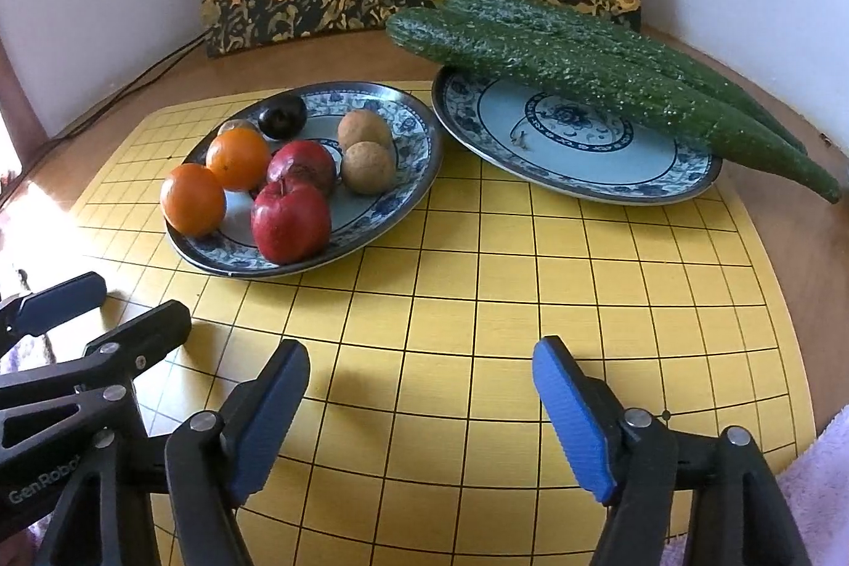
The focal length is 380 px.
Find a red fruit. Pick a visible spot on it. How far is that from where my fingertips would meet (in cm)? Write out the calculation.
Where the fingertips would meet: pixel (425, 348), depth ≈ 12.9 cm
Red fruit: pixel (289, 215), depth ≈ 12.8 cm
Ahead = object depth - fingertip depth = 12.8 - 12.9 = -0.1 cm
Right of the fingertips ≈ -4.8 cm
Down from the fingertips ≈ -4.7 cm
Total distance = √(ahead² + right² + down²) = √((-0.1)² + (-4.8)² + (-4.7)²) = 6.7 cm
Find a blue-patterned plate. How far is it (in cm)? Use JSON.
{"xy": [563, 145], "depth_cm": 18.8}
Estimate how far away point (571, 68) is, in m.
0.169
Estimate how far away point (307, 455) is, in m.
0.106
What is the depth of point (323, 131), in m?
0.210
